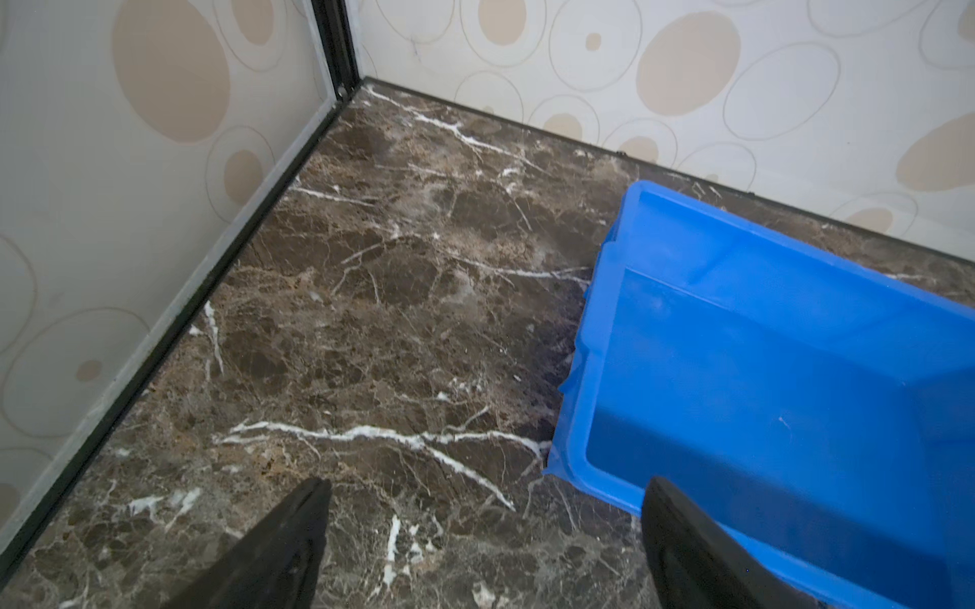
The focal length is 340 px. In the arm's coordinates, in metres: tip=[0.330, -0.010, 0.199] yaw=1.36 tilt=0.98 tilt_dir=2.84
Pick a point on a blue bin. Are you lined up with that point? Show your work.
Blue bin: at (773, 377)
Spot straight below the gripper: (447, 506)
Offset right in the picture ≈ 0.314 m
Offset up in the picture ≈ 0.100 m
Picture right, in the arm's axes = (cos(yaw), sin(yaw)) = (cos(1.36), sin(1.36)) = (0.209, 0.978)
Picture up, in the arm's axes = (-sin(yaw), cos(yaw)) = (-0.978, 0.209)
Move = offset right · picture right + offset up · picture up = 0.314 · (0.209, 0.978) + 0.100 · (-0.978, 0.209) = (-0.032, 0.328) m
Target = tip + move = (0.330, -0.010) + (-0.032, 0.328) = (0.298, 0.318) m
Length of the move = √((-0.032)² + 0.328²) = 0.330 m
Lined up (within 0.02 m)? 0.330 ≥ 0.02, so no
